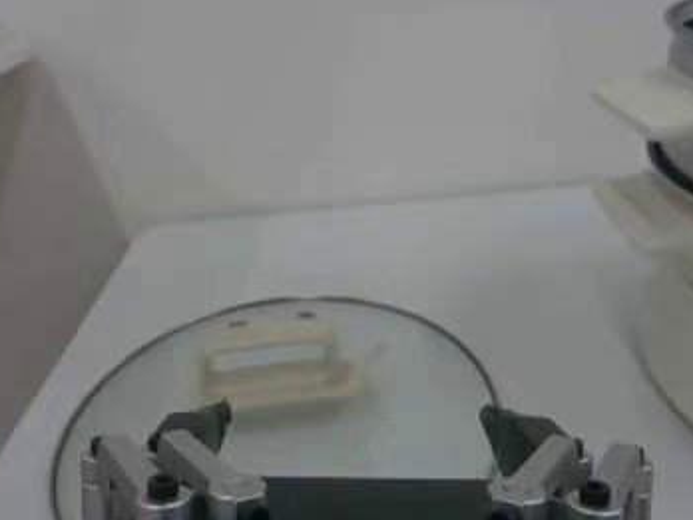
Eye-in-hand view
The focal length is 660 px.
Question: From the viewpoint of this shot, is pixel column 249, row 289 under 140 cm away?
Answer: yes

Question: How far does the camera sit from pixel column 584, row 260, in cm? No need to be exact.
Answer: Around 56 cm.

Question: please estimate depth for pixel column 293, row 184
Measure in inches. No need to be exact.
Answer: Roughly 28 in from the viewpoint.

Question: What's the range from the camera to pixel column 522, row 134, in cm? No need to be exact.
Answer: Somewhere near 68 cm.

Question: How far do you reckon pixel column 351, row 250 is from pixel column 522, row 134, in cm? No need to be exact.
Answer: Straight line: 22 cm.

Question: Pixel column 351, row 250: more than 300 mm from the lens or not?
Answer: yes

